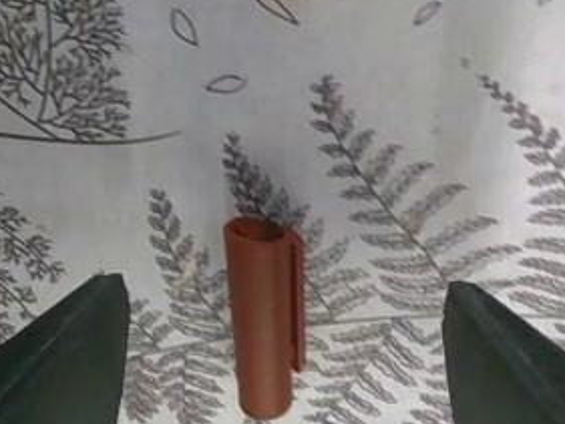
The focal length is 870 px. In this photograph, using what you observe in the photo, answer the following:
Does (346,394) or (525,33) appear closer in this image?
(525,33)

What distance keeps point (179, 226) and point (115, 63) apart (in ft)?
0.109

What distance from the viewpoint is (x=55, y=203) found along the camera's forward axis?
161 mm

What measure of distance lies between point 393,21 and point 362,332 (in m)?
0.064

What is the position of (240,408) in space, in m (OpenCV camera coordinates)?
(-0.008, 0.039, 0.174)

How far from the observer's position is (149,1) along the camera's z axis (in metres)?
0.144

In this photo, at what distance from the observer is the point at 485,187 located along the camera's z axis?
0.526 ft

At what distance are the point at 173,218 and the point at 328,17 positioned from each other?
0.155 feet

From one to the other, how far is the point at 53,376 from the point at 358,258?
0.077 meters

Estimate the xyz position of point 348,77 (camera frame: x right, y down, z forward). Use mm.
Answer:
(12, -24, 150)

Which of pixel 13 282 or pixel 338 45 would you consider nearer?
pixel 338 45

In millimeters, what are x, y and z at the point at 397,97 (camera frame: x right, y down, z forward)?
(20, -20, 152)

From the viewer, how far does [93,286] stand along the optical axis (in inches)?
5.46

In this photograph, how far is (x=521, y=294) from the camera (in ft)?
0.561

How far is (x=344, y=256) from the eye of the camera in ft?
0.547

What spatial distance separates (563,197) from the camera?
0.530 ft

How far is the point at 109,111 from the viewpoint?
153mm

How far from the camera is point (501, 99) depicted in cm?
15.2

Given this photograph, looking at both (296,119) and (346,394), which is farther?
(346,394)

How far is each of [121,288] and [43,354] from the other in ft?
0.128
